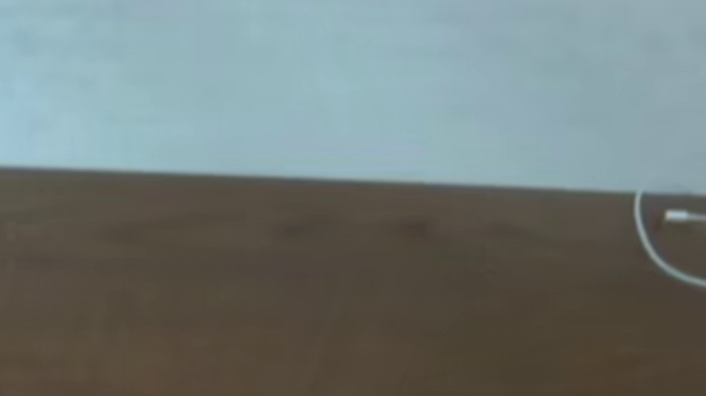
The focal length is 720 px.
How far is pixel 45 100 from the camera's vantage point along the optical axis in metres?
0.59

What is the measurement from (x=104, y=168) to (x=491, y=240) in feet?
1.11

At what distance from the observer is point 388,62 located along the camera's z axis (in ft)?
1.94

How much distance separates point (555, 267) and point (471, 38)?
19.1 centimetres

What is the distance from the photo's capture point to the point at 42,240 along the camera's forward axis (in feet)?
1.69

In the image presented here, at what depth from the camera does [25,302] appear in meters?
0.45

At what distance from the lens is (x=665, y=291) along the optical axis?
20.50 inches

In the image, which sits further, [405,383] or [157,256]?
[157,256]

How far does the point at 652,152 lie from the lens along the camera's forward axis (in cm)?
63.9

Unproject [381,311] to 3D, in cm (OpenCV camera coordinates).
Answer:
(1.8, 7.6, 47.4)

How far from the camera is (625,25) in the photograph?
587mm

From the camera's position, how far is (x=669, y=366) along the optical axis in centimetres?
44.9

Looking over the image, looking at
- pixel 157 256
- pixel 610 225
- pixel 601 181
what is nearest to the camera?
pixel 157 256

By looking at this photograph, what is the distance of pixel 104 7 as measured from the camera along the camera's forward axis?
55.6 cm

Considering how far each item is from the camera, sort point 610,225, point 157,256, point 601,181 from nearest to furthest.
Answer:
point 157,256 → point 610,225 → point 601,181

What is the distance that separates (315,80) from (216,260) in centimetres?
17.7

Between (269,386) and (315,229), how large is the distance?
0.590 ft

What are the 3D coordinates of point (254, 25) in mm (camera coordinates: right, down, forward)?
(-80, -136, 571)

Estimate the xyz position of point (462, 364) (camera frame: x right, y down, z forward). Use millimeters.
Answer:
(65, 101, 434)

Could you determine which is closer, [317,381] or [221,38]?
[317,381]

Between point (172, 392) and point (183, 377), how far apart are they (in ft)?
0.04

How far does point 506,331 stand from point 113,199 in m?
0.33

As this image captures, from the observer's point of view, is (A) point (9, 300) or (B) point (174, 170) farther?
(B) point (174, 170)
